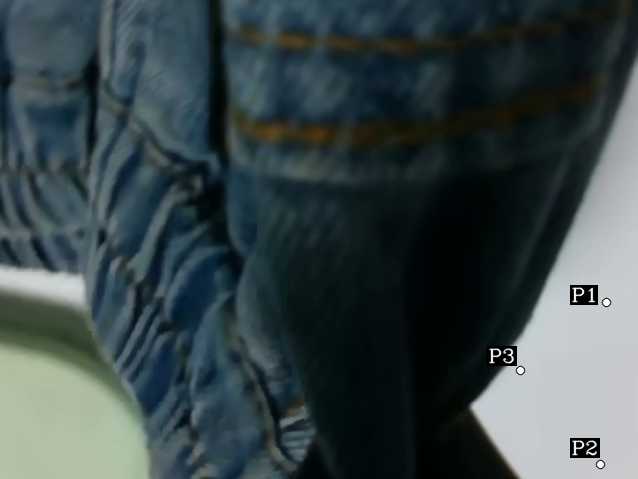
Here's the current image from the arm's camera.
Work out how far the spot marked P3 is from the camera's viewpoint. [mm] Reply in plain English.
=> Relative to the camera, the spot marked P3 sits at a depth of 217 millimetres.
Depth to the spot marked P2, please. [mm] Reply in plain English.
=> The camera depth at the spot marked P2 is 80 millimetres.
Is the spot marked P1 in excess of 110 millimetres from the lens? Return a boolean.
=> True
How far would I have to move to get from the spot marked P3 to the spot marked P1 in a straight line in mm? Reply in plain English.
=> distance from the spot marked P3 to the spot marked P1 is roughly 34 millimetres
